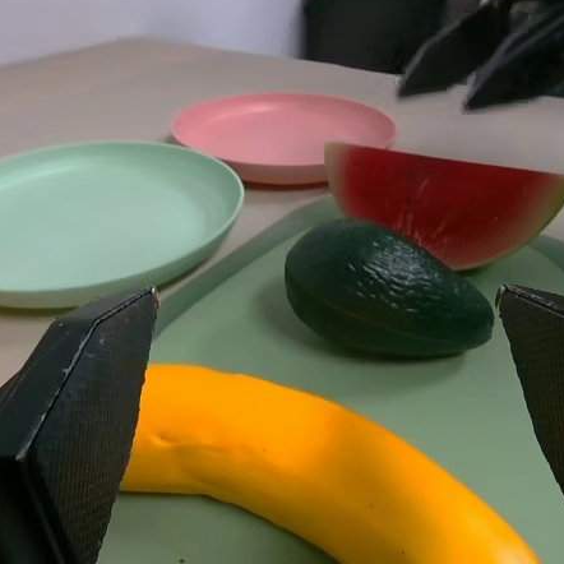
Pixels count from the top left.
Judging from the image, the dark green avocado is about 9 cm long.
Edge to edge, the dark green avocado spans 5 cm.
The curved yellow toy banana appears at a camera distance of 14 cm.
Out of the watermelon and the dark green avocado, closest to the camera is the dark green avocado.
